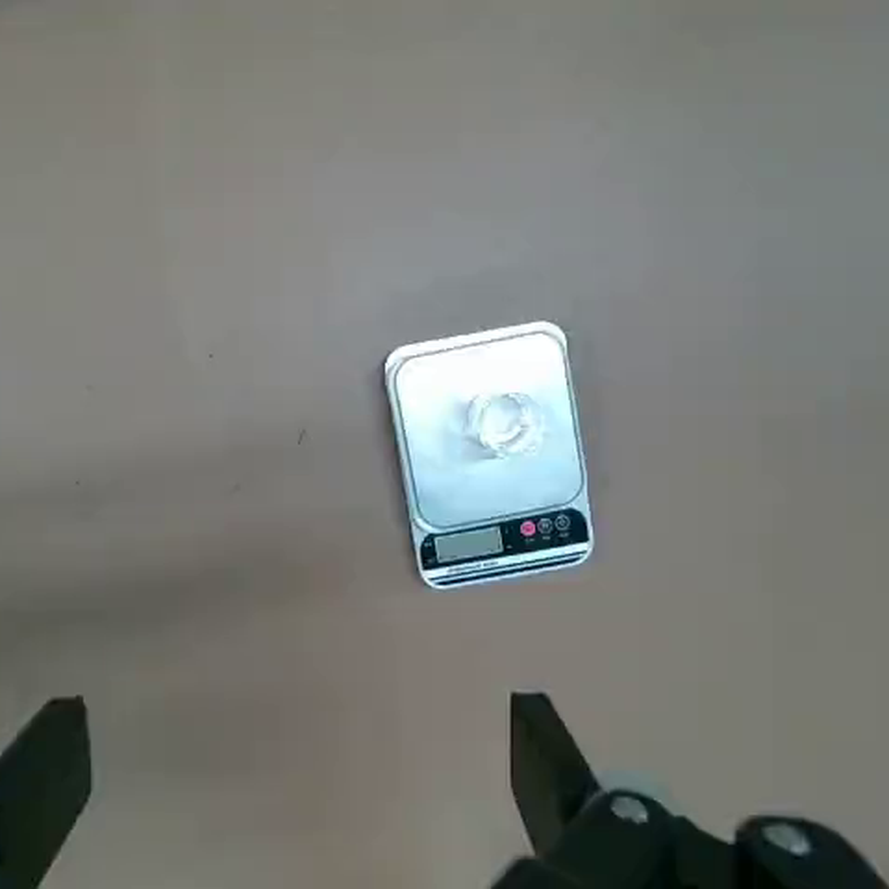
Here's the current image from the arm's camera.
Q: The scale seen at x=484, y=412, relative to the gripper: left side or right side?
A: The answer is right.
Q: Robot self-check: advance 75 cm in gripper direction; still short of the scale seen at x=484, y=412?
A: Nope
